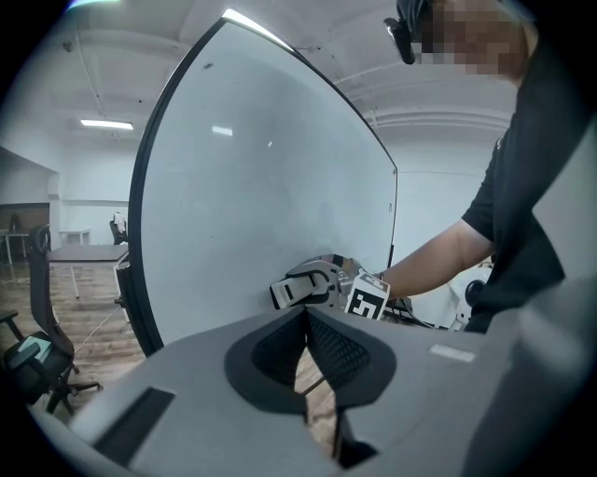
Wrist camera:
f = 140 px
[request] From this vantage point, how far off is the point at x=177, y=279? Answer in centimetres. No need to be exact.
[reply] Approximately 18 centimetres.
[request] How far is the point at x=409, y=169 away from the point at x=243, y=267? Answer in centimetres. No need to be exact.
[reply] Straight line: 250 centimetres.
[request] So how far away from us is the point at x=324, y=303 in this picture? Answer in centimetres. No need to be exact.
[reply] Looks like 28 centimetres.
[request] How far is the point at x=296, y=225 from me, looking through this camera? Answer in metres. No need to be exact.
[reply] I'd estimate 0.32 metres.
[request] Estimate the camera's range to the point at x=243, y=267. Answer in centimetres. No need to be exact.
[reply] Around 25 centimetres.
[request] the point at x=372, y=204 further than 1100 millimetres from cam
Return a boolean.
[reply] false
